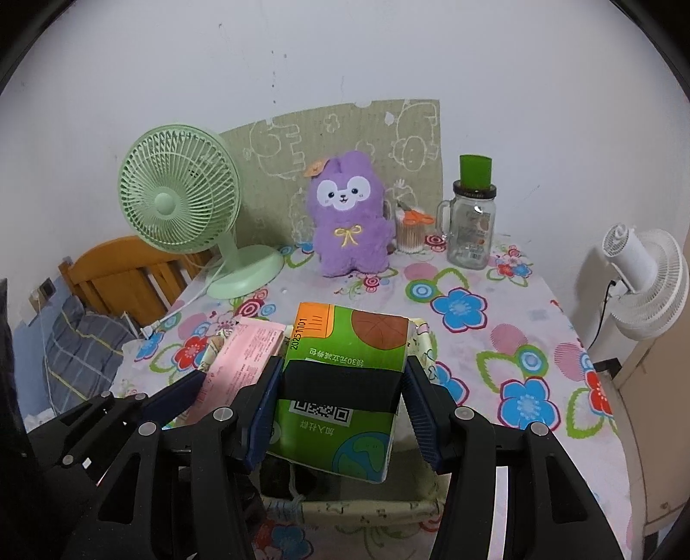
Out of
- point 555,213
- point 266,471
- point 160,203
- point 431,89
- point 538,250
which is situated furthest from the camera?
point 538,250

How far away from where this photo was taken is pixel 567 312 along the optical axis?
2.001ft

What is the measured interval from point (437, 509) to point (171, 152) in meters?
0.449

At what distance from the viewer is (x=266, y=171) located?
48.9 centimetres

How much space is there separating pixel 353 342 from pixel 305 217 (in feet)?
1.588

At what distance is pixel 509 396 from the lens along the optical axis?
9.15 inches

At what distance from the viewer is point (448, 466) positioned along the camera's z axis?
62 millimetres

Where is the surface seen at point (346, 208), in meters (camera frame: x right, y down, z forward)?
(0.006, -0.140, 0.415)

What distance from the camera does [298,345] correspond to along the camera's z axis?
0.365 ft

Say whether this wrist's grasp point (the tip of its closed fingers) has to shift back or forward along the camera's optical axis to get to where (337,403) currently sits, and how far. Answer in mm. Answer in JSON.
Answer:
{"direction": "back", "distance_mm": 34}

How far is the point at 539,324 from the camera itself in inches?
11.71

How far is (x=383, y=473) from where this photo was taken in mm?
83

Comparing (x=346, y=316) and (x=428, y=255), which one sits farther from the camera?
(x=428, y=255)

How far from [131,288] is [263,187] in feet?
2.040

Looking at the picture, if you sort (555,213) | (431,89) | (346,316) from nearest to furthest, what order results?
(346,316) → (431,89) → (555,213)

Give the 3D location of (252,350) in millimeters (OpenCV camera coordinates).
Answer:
(-56, 35, 156)

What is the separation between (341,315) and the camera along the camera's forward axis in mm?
119

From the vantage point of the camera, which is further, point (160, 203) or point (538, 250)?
point (538, 250)

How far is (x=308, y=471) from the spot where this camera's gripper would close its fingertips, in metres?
0.127

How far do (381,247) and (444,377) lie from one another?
0.240 metres

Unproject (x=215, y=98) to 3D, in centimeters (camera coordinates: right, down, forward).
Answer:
(-25.9, -40.2, 38.3)

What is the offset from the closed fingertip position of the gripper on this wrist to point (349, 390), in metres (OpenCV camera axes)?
(0.002, 0.000, -0.031)

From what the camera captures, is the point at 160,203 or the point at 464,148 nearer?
the point at 160,203

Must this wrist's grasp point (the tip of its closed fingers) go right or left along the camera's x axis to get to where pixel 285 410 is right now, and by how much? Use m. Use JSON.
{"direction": "left", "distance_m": 0.024}

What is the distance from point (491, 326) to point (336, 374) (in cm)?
29.4

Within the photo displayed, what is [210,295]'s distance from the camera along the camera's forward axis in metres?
0.475

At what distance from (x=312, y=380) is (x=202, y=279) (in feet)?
1.751
